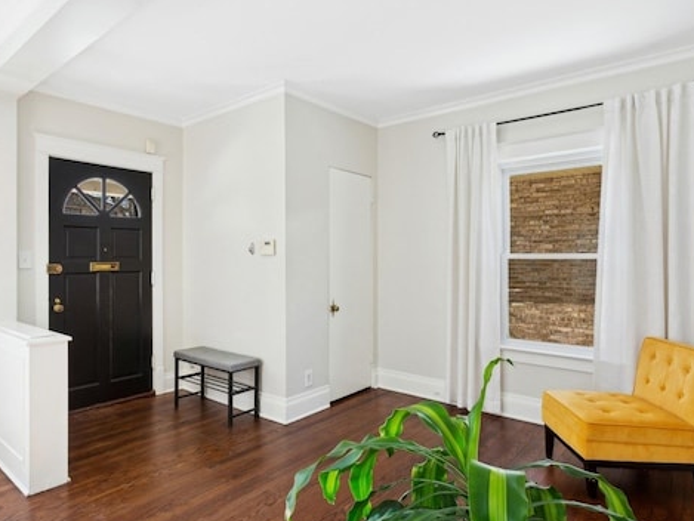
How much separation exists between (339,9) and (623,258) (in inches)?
97.9

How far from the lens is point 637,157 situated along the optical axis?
3.44 metres

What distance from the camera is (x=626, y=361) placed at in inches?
134

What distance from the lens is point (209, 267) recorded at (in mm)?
4450

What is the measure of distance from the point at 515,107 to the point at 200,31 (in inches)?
101

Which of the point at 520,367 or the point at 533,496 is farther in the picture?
the point at 520,367

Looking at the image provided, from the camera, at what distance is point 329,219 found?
428cm

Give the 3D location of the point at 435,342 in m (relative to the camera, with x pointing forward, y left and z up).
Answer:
(4.50, -0.81, -0.76)

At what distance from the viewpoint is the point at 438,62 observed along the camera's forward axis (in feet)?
11.4

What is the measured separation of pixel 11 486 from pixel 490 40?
3.95 metres

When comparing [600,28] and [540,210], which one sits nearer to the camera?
[600,28]

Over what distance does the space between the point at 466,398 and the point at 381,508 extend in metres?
3.33

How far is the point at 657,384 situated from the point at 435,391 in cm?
186

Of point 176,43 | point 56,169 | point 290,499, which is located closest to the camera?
point 290,499

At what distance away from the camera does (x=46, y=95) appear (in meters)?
3.70

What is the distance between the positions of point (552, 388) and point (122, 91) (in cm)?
420

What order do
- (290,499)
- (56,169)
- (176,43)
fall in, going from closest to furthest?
1. (290,499)
2. (176,43)
3. (56,169)

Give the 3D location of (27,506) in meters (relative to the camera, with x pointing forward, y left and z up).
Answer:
(2.40, 1.68, -1.30)

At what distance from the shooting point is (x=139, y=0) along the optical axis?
2175mm

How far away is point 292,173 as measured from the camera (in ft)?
12.7

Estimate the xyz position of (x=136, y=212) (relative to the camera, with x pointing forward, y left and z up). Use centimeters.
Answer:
(433, 196, 45)

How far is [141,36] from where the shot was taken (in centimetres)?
289

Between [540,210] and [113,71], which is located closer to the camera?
[113,71]
